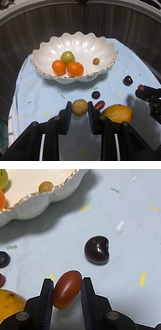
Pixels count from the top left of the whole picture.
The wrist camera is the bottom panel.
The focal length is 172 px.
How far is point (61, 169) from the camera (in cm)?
28.4
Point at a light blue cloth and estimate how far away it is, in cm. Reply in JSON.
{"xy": [147, 219], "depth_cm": 21.1}
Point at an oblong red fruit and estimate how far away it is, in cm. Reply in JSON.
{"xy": [67, 293], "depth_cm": 10.8}
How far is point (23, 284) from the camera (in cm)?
17.9
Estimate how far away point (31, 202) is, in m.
0.165
